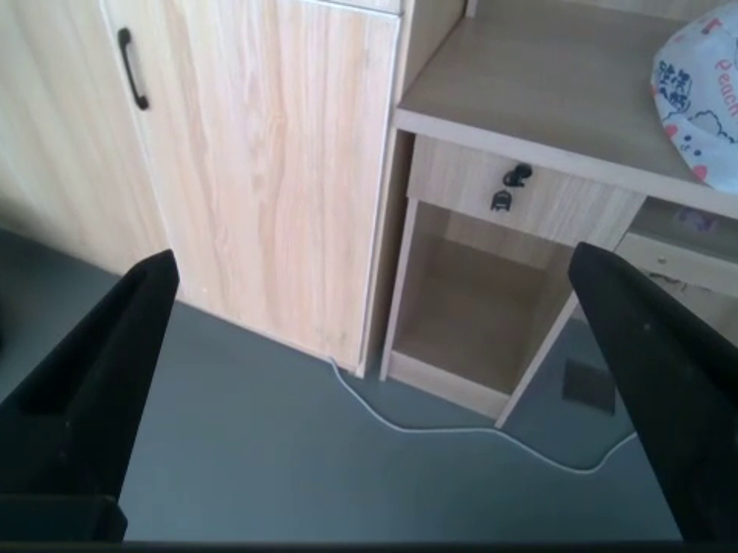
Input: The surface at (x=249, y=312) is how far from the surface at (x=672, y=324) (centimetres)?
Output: 101.9
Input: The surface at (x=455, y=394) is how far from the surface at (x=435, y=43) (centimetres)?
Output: 68.3
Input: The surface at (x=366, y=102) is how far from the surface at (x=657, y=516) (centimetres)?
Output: 95.3
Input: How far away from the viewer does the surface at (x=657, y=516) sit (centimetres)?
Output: 101.7
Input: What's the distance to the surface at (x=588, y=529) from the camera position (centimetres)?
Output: 99.1
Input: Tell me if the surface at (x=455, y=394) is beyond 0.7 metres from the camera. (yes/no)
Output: yes
